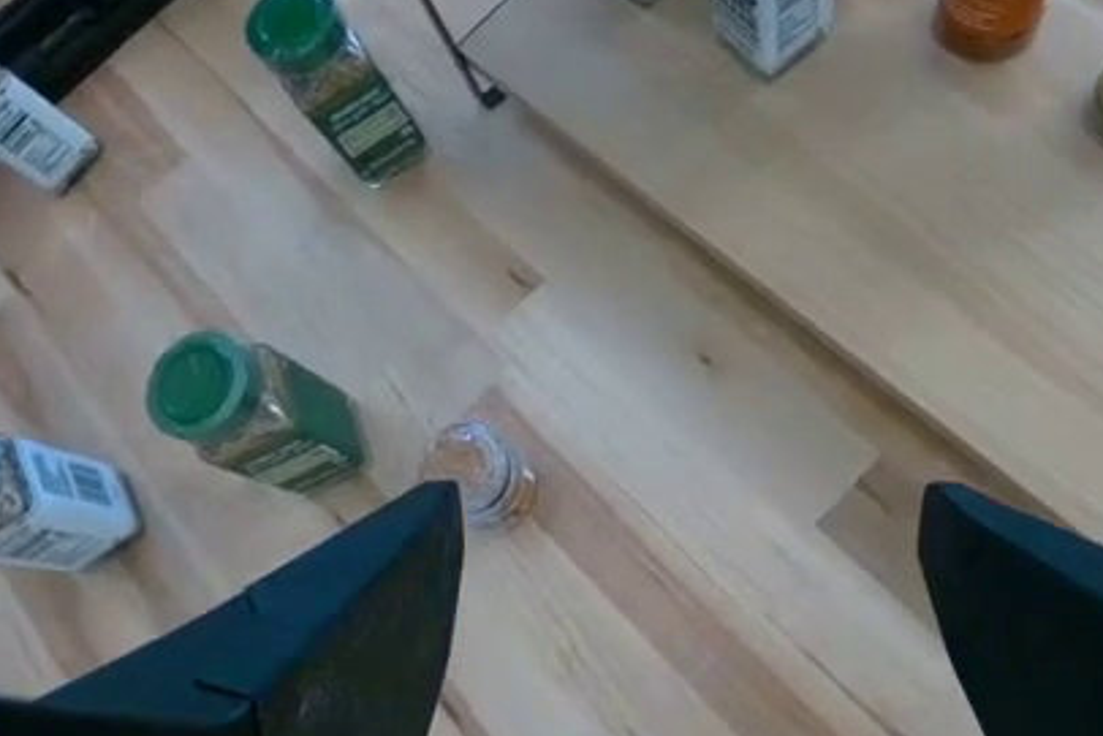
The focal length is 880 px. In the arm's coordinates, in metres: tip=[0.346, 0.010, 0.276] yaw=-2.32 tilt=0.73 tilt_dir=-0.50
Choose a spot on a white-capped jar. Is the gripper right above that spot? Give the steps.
White-capped jar: pixel (14, 501)
Going straight down, the gripper lands at: (780, 636)
Gap right in the picture: about -0.319 m
Gap up in the picture: about 0.052 m
Picture right, in the arm's axes = (cos(yaw), sin(yaw)) = (cos(-2.32), sin(-2.32)) = (-0.681, -0.732)
Picture up, in the arm's axes = (-sin(yaw), cos(yaw)) = (0.732, -0.681)
Move = gap right * picture right + gap up * picture up = -0.319 * (-0.681, -0.732) + 0.052 * (0.732, -0.681) = (0.255, 0.198) m
Target = tip + move = (0.346, 0.010) + (0.255, 0.198) = (0.601, 0.208) m
Distance to move = sqrt(0.255^2 + 0.198^2) = 0.323 m
Lined up (within 0.02 m)? 0.323 >= 0.02, so no
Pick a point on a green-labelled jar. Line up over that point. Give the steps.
Green-labelled jar: pixel (267, 422)
Going straight down, the gripper lands at: (780, 636)
Gap right in the picture: about -0.197 m
Gap up in the picture: about 0.079 m
Picture right, in the arm's axes = (cos(yaw), sin(yaw)) = (cos(-2.32), sin(-2.32)) = (-0.681, -0.732)
Picture up, in the arm's axes = (-sin(yaw), cos(yaw)) = (0.732, -0.681)
Move = gap right * picture right + gap up * picture up = -0.197 * (-0.681, -0.732) + 0.079 * (0.732, -0.681) = (0.192, 0.090) m
Target = tip + move = (0.346, 0.010) + (0.192, 0.090) = (0.538, 0.100) m
Distance to move = sqrt(0.192^2 + 0.090^2) = 0.212 m
Already lined up (within 0.02 m)? 0.212 >= 0.02, so no
